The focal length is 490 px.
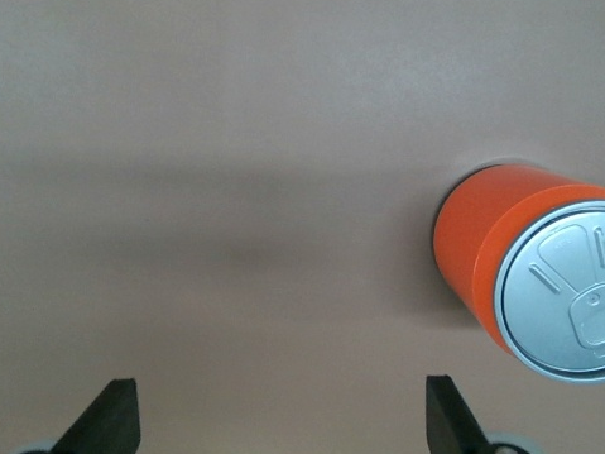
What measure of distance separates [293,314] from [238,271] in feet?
0.303

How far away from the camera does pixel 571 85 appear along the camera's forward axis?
0.564 meters

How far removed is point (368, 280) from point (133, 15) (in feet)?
1.411

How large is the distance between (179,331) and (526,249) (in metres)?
0.450

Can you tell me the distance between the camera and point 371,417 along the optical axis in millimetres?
682

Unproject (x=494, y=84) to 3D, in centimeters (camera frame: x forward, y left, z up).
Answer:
(56.8, -22.9, 17.0)

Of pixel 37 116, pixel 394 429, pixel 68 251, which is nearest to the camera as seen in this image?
pixel 37 116

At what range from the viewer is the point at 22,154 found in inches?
24.07

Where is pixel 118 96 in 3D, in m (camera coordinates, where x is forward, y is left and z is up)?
(0.589, 0.223, 0.158)

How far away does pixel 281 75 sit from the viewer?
0.576 metres

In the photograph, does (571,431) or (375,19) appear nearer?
(375,19)

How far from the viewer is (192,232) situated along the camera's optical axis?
2.060ft

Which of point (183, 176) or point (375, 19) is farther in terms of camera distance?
point (183, 176)

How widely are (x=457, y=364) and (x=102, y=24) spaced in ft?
2.034

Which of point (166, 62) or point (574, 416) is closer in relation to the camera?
point (166, 62)

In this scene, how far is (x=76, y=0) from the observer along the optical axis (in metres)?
0.564

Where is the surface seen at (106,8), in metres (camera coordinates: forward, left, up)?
(0.565, 0.230, 0.257)

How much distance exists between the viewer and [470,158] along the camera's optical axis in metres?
0.591

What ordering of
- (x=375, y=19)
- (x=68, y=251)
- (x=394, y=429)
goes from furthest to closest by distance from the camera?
(x=394, y=429) → (x=68, y=251) → (x=375, y=19)

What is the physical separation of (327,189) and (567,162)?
297mm

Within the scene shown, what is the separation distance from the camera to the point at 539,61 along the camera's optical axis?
55.9 centimetres

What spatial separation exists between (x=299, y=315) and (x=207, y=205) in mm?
187

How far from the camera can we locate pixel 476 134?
58.3 centimetres
